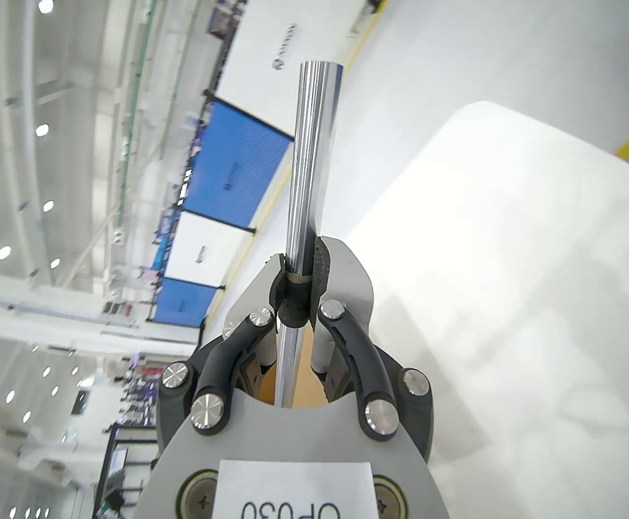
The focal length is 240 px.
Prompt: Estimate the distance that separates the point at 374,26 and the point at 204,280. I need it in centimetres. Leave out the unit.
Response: 405.0

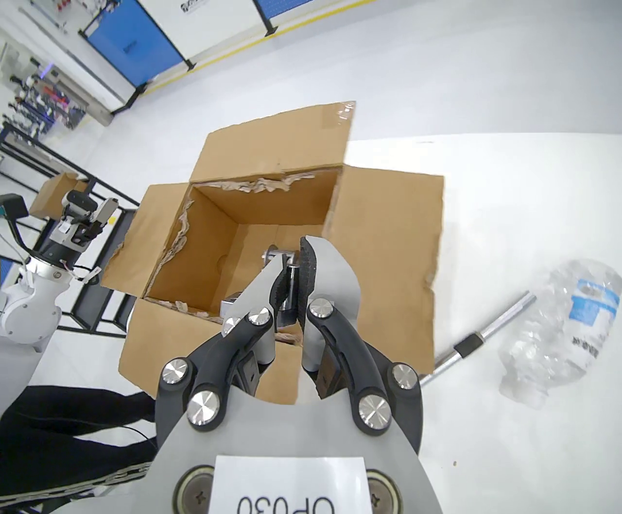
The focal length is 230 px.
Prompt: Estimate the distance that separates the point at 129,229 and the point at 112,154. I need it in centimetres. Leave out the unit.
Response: 360.1

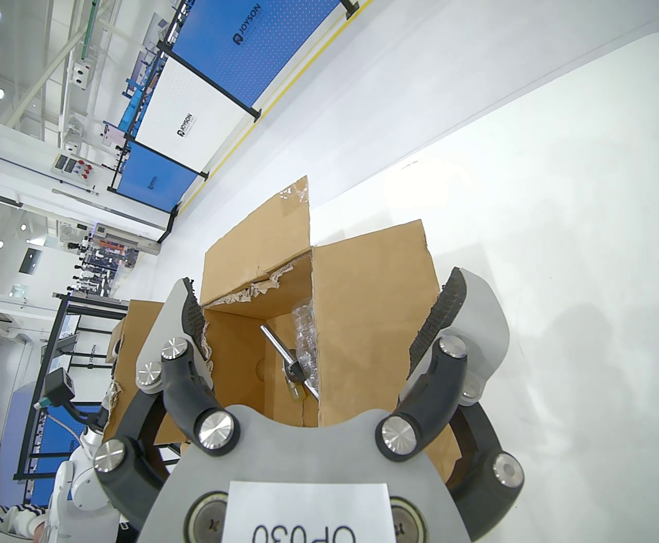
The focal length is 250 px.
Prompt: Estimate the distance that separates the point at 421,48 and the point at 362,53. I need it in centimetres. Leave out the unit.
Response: 59.4

